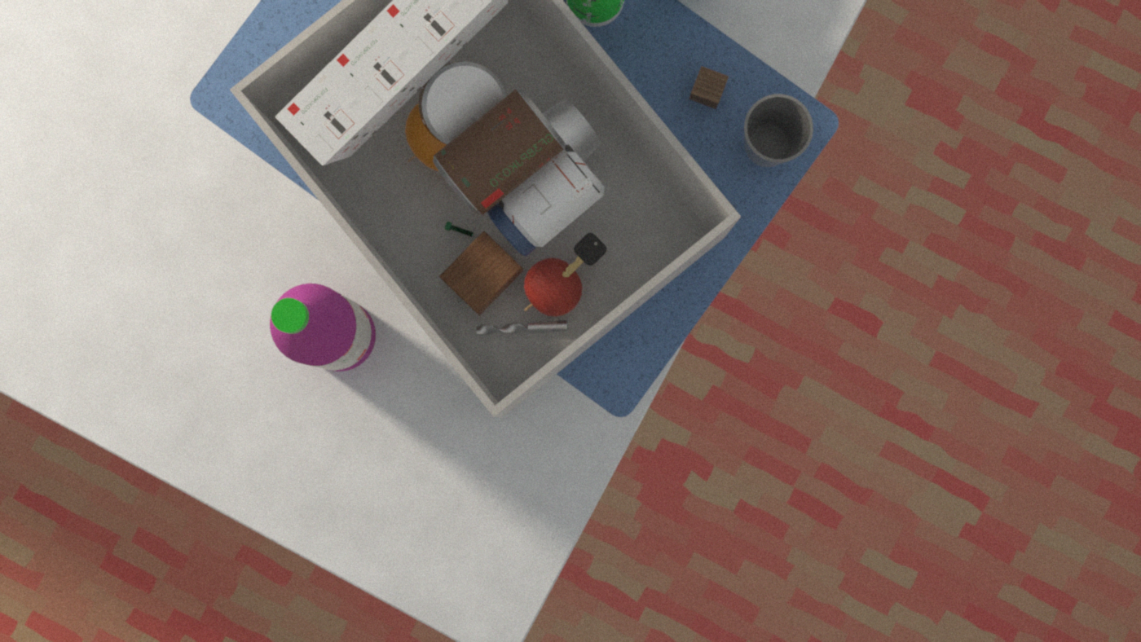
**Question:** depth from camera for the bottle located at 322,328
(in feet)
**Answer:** The camera is 4.7 feet from the bottle located at 322,328.

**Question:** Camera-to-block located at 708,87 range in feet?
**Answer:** Its depth is about 5.4 feet.

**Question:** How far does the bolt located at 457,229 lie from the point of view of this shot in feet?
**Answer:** Approximately 5.5 feet.

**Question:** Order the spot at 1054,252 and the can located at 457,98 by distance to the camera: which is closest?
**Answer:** That would be the can located at 457,98.

